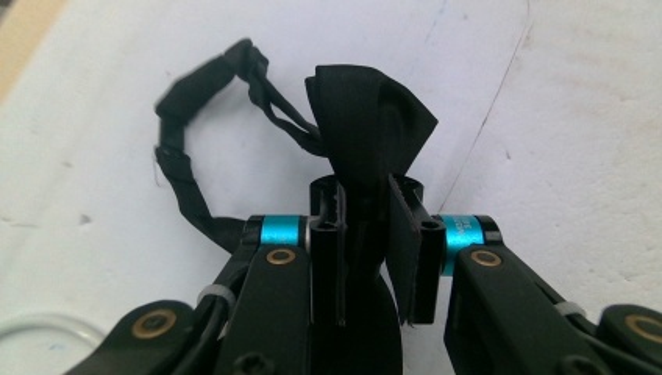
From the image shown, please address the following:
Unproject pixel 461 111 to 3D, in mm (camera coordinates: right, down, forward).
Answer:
(55, -32, 142)

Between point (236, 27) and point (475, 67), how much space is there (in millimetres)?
118

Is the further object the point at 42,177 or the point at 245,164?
the point at 42,177

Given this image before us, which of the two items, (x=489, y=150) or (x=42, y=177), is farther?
(x=42, y=177)

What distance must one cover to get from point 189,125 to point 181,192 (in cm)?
3.4

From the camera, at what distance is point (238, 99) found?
164 millimetres

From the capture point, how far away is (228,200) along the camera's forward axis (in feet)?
0.51

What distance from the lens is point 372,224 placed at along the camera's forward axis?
0.291 ft

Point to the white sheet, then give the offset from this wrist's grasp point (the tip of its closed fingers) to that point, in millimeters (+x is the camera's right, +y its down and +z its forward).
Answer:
[586, 155], offset (89, -20, 16)

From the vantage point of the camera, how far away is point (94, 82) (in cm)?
18.5

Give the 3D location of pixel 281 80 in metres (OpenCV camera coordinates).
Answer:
(-0.024, -0.051, 0.162)

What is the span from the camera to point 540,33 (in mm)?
142

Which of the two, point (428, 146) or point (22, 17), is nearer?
point (428, 146)

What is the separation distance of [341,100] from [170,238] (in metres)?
0.11

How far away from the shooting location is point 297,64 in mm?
162

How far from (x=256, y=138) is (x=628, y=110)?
15.2 cm

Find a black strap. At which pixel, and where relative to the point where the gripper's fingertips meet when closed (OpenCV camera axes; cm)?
(367,116), offset (0.0, -2.6, -2.5)

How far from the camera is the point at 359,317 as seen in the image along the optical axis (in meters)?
0.09

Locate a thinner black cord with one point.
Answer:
(172, 133)

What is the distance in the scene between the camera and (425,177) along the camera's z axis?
140 millimetres
